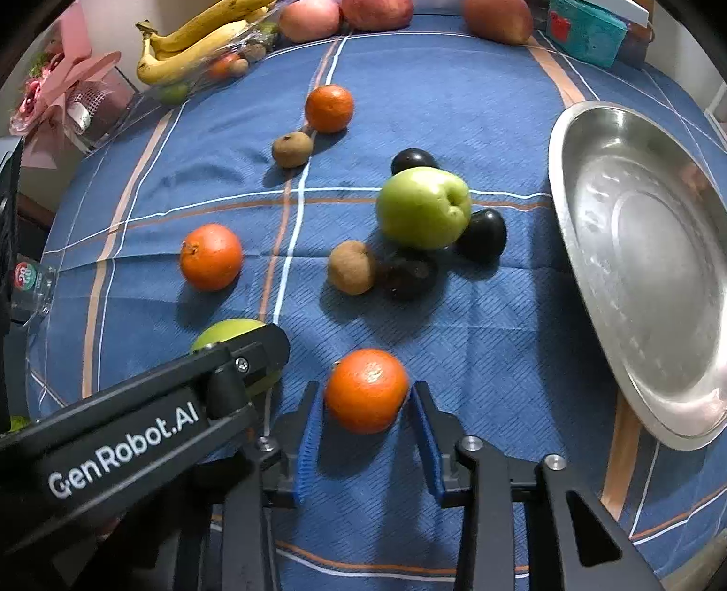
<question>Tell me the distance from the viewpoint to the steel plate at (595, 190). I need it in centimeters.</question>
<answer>13.3 cm</answer>
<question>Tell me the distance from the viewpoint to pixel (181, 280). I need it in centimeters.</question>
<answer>17.1 cm</answer>
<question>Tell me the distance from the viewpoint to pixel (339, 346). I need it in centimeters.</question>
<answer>13.8 cm</answer>
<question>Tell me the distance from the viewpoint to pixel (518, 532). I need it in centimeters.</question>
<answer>9.4 cm</answer>
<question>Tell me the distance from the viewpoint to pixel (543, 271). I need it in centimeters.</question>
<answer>12.7 cm</answer>
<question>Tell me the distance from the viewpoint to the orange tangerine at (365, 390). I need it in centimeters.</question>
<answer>10.3 cm</answer>
